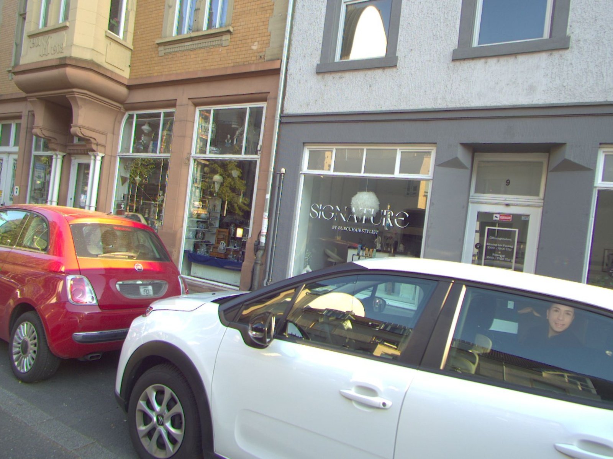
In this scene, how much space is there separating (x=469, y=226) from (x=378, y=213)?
1.49 metres

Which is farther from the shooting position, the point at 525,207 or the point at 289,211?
the point at 289,211

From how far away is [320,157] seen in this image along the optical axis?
7271 millimetres

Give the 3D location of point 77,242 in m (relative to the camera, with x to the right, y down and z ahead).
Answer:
(-2.12, 0.11, 3.51)

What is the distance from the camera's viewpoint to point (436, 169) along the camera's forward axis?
5802mm

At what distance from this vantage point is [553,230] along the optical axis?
5150 millimetres

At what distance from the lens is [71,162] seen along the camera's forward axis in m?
10.3

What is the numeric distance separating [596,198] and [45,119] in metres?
11.7

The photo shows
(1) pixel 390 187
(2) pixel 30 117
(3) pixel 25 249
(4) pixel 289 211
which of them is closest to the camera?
(3) pixel 25 249

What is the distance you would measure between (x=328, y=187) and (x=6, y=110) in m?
11.0

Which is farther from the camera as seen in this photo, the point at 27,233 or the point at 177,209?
the point at 177,209

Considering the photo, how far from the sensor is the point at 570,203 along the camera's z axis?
506 cm

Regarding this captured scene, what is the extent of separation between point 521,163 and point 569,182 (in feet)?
2.99

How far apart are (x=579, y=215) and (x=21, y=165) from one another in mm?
13983

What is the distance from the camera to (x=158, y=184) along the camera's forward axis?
15.7 metres

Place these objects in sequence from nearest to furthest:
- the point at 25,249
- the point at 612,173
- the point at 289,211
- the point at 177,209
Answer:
the point at 25,249, the point at 612,173, the point at 289,211, the point at 177,209

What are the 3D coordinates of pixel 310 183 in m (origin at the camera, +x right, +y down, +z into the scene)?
(0.08, -0.87, 7.37)

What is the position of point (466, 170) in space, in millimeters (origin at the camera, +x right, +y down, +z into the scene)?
(2416, -863, 5707)

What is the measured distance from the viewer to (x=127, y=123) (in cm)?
978

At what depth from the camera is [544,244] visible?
524cm

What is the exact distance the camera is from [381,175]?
20.6ft

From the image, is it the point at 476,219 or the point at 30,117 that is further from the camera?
the point at 30,117

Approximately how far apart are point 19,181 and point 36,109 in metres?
3.11
